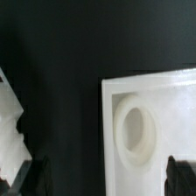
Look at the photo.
> From where this photo was taken, how far away is the round socket at (135, 131)? Use cm. Answer in a sentence.
In this image, the depth of the round socket at (135, 131) is roughly 13.1 cm.
> Measure the round socket at (135, 131) to point (153, 156), straight line. Use cm. Answer in a sentence.
A string stretched from the round socket at (135, 131) to point (153, 156) would measure 2.1 cm.
> Looking at this photo, what's the depth of point (99, 91)? Use cm. Answer in a sentence.
Point (99, 91) has a depth from the camera of 13.2 cm.
